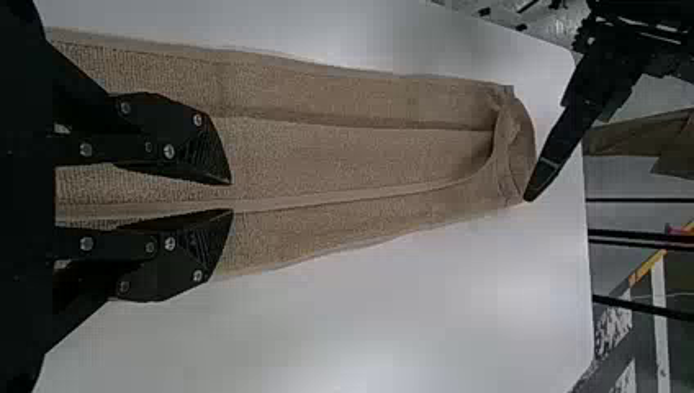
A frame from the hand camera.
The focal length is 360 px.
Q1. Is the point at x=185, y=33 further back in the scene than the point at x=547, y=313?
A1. No.

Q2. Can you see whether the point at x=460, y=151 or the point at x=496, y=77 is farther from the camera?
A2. The point at x=496, y=77.

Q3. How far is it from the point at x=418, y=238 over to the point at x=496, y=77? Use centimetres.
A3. 26.6 cm.

